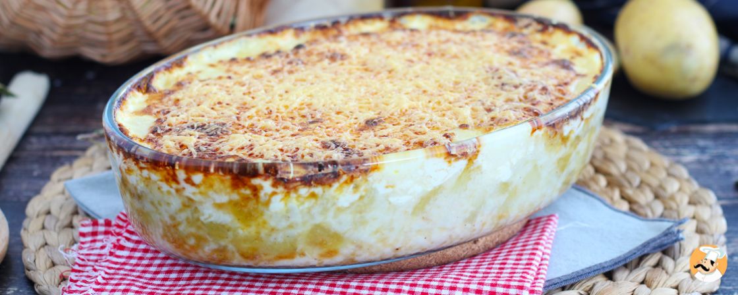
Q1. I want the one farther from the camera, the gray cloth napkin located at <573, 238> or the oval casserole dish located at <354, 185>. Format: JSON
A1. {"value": "gray cloth napkin"}

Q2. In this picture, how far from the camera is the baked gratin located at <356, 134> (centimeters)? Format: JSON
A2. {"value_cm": 61.7}

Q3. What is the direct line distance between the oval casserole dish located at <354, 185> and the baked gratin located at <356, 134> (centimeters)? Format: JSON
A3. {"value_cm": 5.8}

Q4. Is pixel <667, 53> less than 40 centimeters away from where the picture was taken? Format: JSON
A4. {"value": false}

